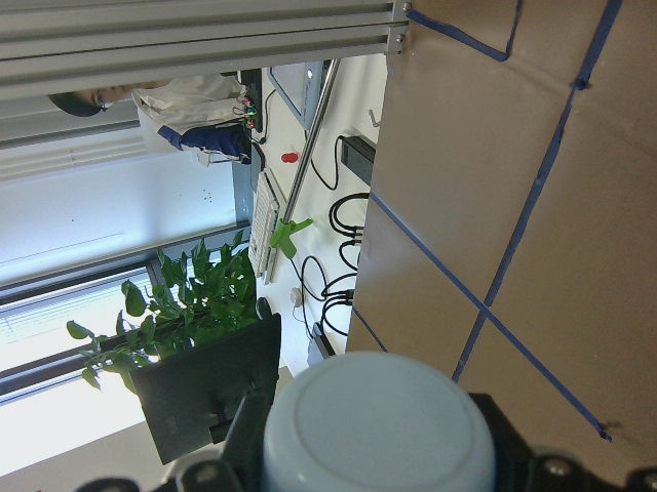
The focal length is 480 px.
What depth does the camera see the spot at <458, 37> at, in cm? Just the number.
45.1
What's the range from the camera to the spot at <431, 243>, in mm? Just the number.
580
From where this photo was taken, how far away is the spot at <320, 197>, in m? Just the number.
1.008
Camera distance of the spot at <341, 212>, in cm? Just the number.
90.7
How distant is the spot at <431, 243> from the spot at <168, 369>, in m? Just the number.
0.621
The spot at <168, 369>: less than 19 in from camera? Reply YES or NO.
NO.
